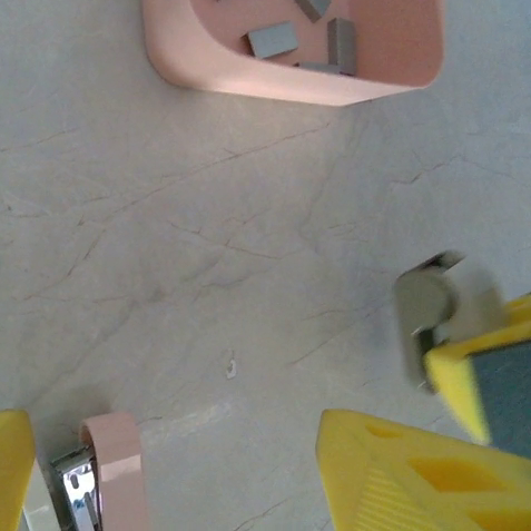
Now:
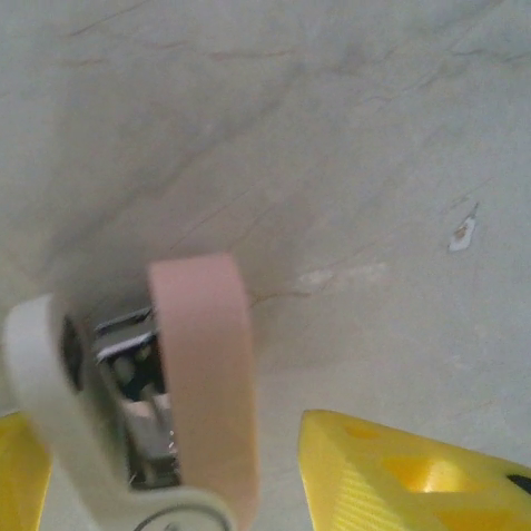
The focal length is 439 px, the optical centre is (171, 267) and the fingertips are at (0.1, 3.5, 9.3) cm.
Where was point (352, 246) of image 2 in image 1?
[179, 384]
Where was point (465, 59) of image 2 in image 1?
[208, 287]
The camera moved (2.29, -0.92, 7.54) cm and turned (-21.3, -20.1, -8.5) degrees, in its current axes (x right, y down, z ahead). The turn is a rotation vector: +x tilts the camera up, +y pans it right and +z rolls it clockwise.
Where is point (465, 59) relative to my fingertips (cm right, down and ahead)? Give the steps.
In image 1: (208, 287)
Lens distortion: small
Without the rotation = (208, 287) rotated by (21.3, 20.1, 8.5) degrees = (393, 130)
Parallax in x = 393 - 465 = -72 px
Pixels from centre = 393 - 171 = 222 px
Depth = (focal length * move right - pixels from centre * move ahead) / parallax = (439 * 2.29 - 222 * 7.54) / (-72) = (1005.31 - 1673.88) / (-72) = -668.57 / (-72) = 9.3 cm
Right of the camera = (x - centre x) * depth / focal length = (465 - 171) * 9.3 / 439 = 6.2 cm
Down from the camera = (y - centre y) * depth / focal length = (59 - 267) * 9.3 / 439 = -4.4 cm
Offset = (right, down, depth) - fingertips = (6.2, -4.4, 9.3) - (0.1, 3.5, 9.3) = (6.1, -7.9, 0.0) cm
Between the fingers? no
